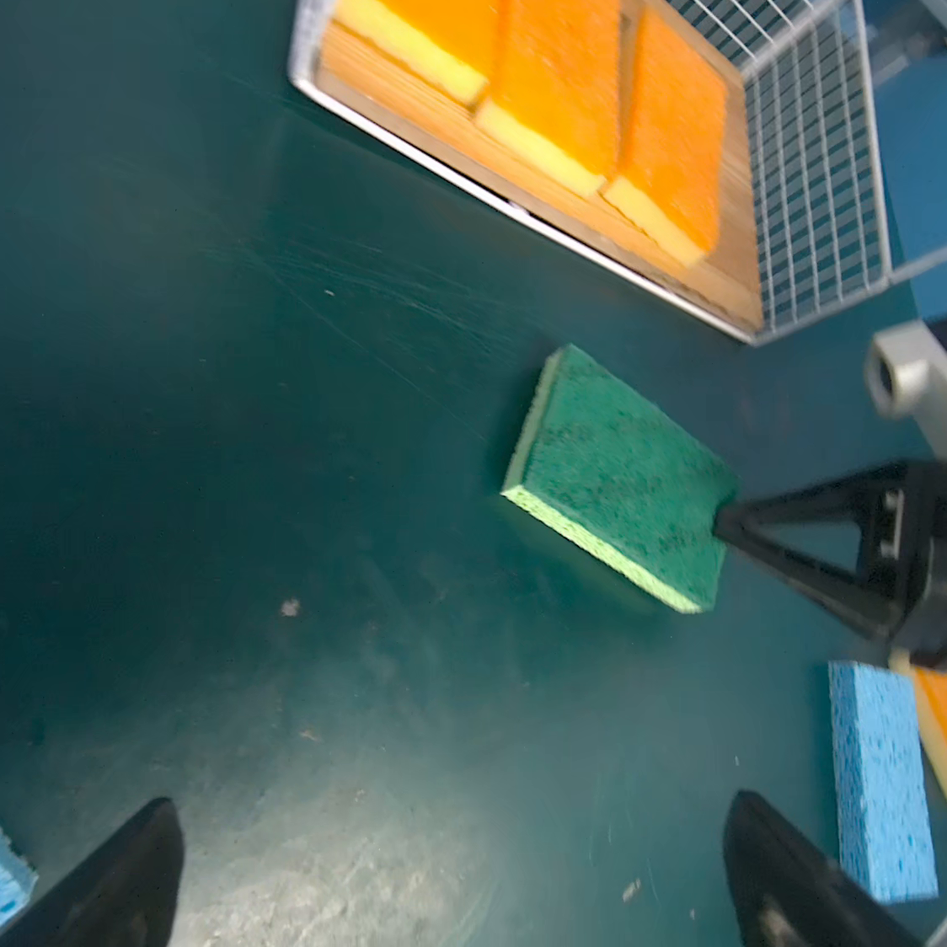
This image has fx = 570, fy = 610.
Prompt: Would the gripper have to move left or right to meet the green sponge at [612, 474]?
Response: Right.

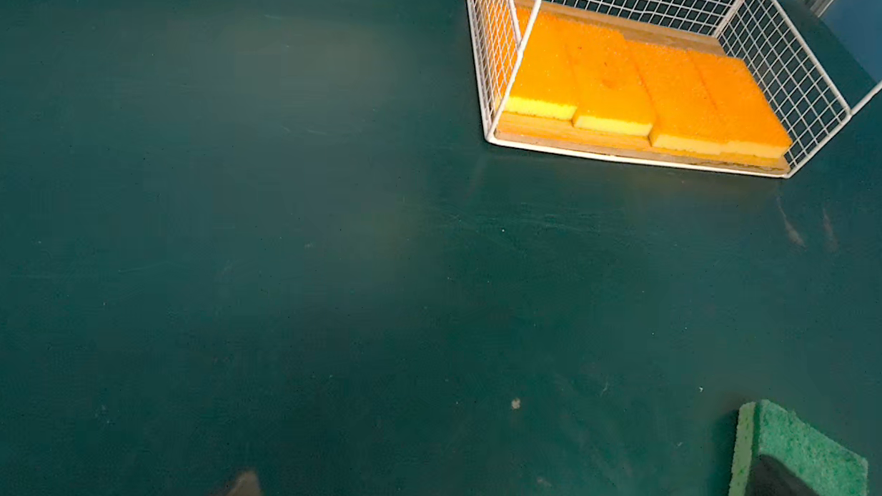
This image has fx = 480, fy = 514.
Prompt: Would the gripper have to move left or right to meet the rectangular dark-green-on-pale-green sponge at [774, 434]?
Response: Right.

